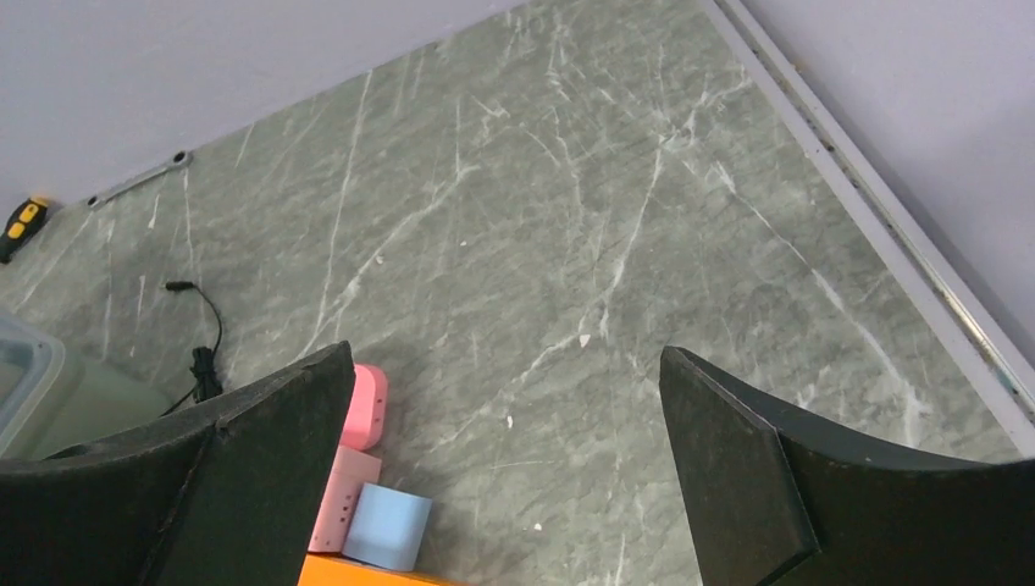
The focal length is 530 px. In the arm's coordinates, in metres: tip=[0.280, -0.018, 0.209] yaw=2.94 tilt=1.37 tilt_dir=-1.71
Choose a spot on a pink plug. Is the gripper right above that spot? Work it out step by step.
Pink plug: at (364, 405)
Going straight down, the gripper lands at: (617, 473)
Offset right in the image: about -0.155 m
Offset up in the image: about 0.042 m
Image right, in the arm's axes = (cos(yaw), sin(yaw)) = (cos(2.94), sin(2.94)) = (-0.980, 0.200)
Image up, in the arm's axes = (-sin(yaw), cos(yaw)) = (-0.200, -0.980)
Move = offset right * image right + offset up * image up = -0.155 * (-0.980, 0.200) + 0.042 * (-0.200, -0.980) = (0.144, -0.072) m
New position = tip + move = (0.280, -0.018) + (0.144, -0.072) = (0.424, -0.090) m
Length of the move = sqrt(0.144^2 + (-0.072)^2) = 0.161 m
Lined up (within 0.02 m)? 0.161 >= 0.02, so no
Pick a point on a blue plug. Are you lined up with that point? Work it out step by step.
Blue plug: at (388, 528)
Going straight down, the gripper lands at: (617, 473)
Offset right in the image: about -0.132 m
Offset up in the image: about -0.031 m
Image right, in the arm's axes = (cos(yaw), sin(yaw)) = (cos(2.94), sin(2.94)) = (-0.980, 0.200)
Image up, in the arm's axes = (-sin(yaw), cos(yaw)) = (-0.200, -0.980)
Move = offset right * image right + offset up * image up = -0.132 * (-0.980, 0.200) + (-0.031) * (-0.200, -0.980) = (0.136, 0.004) m
New position = tip + move = (0.280, -0.018) + (0.136, 0.004) = (0.416, -0.014) m
Length of the move = sqrt(0.136^2 + 0.004^2) = 0.136 m
Lined up (within 0.02 m)? 0.136 >= 0.02, so no
